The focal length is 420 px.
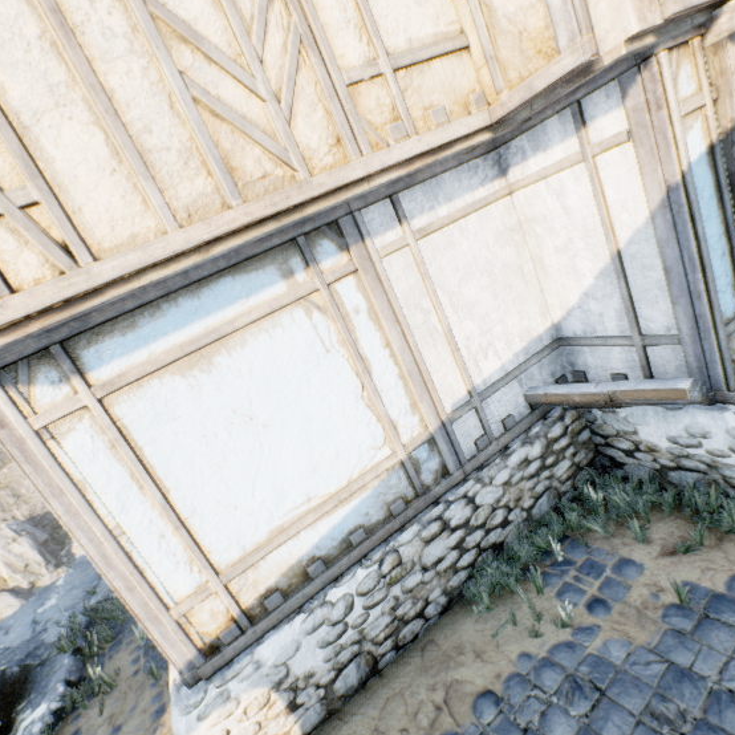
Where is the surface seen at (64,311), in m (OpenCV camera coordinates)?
(-1.80, -0.33, 2.49)

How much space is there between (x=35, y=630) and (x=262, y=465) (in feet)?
23.0

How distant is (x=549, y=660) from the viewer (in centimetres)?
341

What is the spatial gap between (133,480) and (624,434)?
189 inches

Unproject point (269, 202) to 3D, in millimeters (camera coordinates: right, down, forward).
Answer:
(-660, -1105, 2892)

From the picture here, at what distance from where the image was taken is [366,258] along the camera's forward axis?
3885 millimetres

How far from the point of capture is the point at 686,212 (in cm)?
342

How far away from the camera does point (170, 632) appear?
3279 millimetres

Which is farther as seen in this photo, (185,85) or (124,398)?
(124,398)

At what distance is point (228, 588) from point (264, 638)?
22.0 inches

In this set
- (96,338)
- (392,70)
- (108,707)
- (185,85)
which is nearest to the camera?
(185,85)

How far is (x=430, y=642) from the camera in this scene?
399cm

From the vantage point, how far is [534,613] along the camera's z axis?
151 inches

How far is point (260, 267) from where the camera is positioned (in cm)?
351

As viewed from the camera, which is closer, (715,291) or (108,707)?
(715,291)

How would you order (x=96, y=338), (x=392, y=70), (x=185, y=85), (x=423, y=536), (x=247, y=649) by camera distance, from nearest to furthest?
(x=185, y=85)
(x=96, y=338)
(x=392, y=70)
(x=247, y=649)
(x=423, y=536)

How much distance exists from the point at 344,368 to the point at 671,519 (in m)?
3.53

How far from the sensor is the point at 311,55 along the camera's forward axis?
2.99 m

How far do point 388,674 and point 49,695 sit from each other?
15.5 ft

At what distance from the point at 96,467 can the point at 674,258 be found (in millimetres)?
4828

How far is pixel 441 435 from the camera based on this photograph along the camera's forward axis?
4.33m

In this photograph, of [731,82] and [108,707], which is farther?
[108,707]

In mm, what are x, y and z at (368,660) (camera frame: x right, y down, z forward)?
(1, 2742, 3856)
